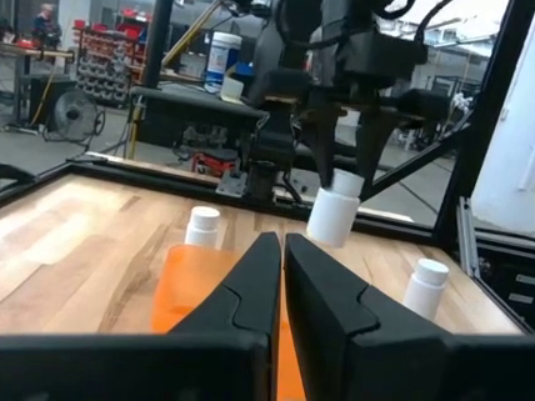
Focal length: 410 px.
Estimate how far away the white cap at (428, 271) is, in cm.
46.1
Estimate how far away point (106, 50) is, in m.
4.312
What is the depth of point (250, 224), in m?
0.763
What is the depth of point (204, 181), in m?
0.879
